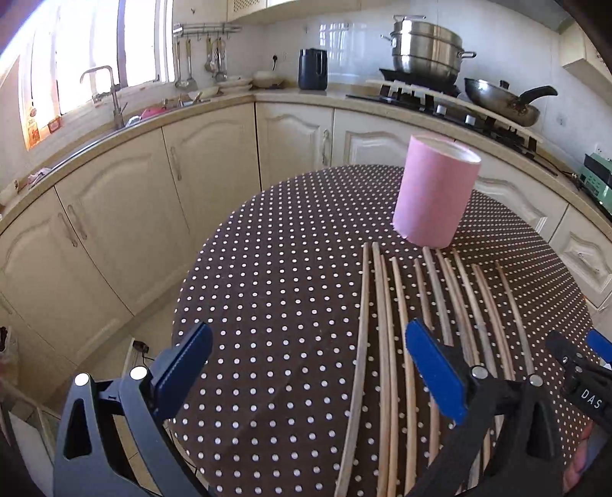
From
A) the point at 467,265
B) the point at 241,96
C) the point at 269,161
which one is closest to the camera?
the point at 467,265

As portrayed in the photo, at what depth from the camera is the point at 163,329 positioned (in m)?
0.866

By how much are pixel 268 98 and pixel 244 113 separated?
0.124 meters

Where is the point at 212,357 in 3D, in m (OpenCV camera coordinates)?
(-0.070, 0.074, 0.152)

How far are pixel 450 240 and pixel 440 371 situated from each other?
0.219 m

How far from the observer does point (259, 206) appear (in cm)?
29.5

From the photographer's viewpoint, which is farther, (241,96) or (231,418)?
(241,96)

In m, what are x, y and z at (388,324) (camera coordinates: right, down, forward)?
(0.063, 0.054, 0.173)

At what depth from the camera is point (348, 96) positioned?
26.88 inches

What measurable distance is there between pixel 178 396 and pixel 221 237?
199mm

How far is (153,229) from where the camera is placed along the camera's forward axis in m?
0.773

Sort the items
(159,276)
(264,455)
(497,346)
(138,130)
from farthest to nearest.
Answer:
(159,276), (138,130), (497,346), (264,455)

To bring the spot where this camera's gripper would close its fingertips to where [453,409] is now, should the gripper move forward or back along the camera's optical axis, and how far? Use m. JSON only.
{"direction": "back", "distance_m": 0.072}

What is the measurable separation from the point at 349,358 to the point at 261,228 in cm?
17.0

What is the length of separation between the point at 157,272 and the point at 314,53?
1.227m

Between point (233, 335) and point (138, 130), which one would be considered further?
point (138, 130)

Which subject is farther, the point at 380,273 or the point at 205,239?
the point at 205,239

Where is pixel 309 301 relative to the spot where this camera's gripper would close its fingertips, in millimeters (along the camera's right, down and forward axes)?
(1, 3, 63)

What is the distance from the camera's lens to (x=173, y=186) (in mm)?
765

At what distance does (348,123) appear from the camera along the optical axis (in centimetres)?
68.9

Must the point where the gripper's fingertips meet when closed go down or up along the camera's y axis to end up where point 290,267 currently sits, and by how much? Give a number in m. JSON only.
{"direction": "up", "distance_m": 0.024}

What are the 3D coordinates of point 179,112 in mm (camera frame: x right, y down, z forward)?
(-455, -508, 630)

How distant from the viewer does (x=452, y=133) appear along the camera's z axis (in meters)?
0.494

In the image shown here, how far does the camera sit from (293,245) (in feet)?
0.797

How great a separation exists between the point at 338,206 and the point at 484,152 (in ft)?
1.698

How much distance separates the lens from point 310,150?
856mm

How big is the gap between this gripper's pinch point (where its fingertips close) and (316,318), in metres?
0.053
